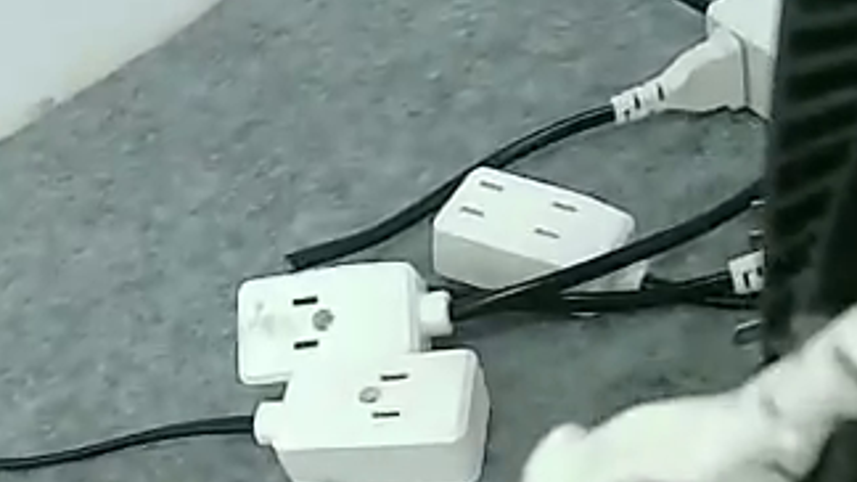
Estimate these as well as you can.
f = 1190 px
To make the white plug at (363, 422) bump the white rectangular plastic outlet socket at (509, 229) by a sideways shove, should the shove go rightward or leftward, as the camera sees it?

rightward

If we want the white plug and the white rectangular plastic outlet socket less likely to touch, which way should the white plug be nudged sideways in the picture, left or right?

left

